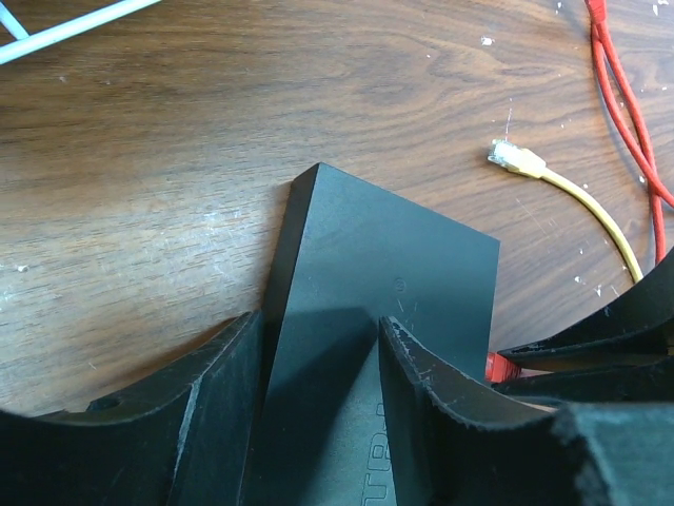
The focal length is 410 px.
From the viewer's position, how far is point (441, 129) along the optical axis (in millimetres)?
220

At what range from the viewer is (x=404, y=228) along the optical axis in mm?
162

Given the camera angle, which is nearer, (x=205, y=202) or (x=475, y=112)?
(x=205, y=202)

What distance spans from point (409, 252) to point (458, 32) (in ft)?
0.50

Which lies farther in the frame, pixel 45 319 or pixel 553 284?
pixel 553 284

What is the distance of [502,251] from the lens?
0.23 meters

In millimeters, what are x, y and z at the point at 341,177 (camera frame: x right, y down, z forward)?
(-1, -29, 152)

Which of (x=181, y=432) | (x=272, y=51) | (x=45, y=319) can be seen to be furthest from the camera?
(x=272, y=51)

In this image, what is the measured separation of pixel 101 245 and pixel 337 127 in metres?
0.11

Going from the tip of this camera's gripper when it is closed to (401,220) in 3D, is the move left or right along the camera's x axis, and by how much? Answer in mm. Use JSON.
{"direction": "right", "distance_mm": 31}

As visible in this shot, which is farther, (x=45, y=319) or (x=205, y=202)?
(x=205, y=202)

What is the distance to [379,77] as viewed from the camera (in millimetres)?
202

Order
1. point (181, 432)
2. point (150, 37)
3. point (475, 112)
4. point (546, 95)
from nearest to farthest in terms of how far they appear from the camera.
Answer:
point (181, 432) → point (150, 37) → point (475, 112) → point (546, 95)

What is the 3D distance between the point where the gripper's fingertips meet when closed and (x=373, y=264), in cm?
2.9

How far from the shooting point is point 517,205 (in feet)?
0.80

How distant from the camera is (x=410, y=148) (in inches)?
8.15

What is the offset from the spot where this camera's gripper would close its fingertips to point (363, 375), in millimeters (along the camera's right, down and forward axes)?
(15, 18, -2)

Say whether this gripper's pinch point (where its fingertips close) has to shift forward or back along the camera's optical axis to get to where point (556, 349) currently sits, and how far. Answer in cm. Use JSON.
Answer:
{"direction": "forward", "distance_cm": 2.5}

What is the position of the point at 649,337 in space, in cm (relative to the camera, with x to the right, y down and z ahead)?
(9.9, 2.7, 13.2)

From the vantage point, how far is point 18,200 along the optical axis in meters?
0.13

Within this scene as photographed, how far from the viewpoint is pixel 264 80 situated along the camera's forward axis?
172 millimetres

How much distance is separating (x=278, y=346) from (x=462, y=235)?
9.2 centimetres

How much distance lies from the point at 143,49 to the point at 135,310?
9.5 centimetres

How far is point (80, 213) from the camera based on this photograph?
13.3cm

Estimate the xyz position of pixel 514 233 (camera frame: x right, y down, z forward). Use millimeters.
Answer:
(100, -13, 239)

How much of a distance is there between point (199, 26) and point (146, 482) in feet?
0.53

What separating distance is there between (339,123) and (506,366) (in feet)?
0.46
